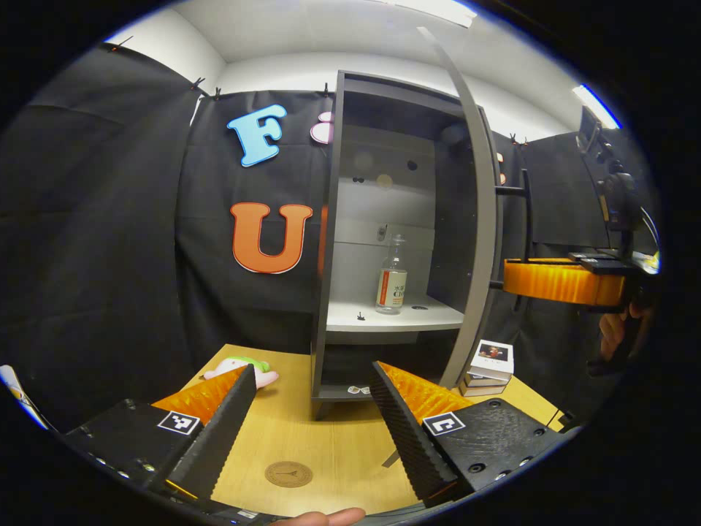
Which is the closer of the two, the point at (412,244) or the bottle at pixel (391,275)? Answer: bottle at pixel (391,275)
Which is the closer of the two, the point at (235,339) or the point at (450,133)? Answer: point at (450,133)
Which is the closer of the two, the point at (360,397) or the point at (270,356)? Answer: point at (360,397)
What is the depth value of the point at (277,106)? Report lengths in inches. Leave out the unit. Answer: 30.1
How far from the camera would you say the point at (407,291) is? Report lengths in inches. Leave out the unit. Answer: 29.0
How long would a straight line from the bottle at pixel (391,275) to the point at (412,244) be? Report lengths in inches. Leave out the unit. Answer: 10.0
